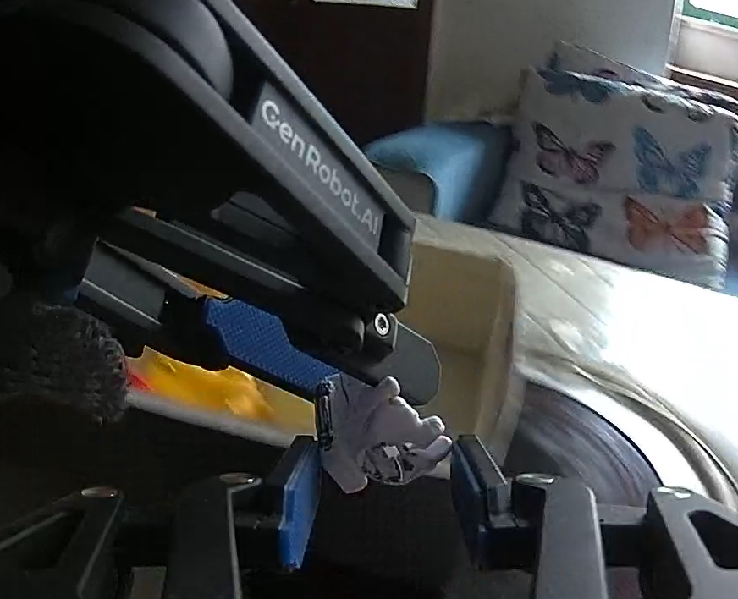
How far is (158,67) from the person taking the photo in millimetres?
66

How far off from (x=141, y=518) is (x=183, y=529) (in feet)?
0.033

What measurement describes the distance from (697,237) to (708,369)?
114.0cm

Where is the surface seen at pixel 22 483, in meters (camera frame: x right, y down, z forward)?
(-0.164, 0.087, 0.256)

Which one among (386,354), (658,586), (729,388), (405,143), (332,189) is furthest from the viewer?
(405,143)

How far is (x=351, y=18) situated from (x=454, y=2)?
530 mm

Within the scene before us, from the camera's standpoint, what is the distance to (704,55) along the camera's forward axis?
6.670 ft

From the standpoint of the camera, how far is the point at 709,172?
1.390 m

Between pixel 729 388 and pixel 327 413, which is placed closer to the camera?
pixel 327 413

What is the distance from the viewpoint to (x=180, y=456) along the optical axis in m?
0.222

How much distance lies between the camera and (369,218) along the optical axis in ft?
0.354

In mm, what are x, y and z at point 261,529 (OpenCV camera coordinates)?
(-16, 34, 88)

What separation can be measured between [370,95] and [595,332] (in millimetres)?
2037

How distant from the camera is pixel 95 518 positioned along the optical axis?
0.253 ft

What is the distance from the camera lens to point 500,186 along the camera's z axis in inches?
64.31

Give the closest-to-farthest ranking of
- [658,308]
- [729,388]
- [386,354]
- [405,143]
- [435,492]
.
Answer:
[386,354] < [435,492] < [729,388] < [658,308] < [405,143]

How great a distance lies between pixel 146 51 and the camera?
0.065m

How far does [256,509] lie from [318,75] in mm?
2492

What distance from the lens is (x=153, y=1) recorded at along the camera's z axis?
0.065 metres

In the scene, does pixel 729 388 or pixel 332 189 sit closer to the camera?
pixel 332 189

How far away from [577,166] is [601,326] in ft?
3.883

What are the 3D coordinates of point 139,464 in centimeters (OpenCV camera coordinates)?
(-9.2, 6.6, 23.3)

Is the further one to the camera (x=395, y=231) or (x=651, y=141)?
(x=651, y=141)
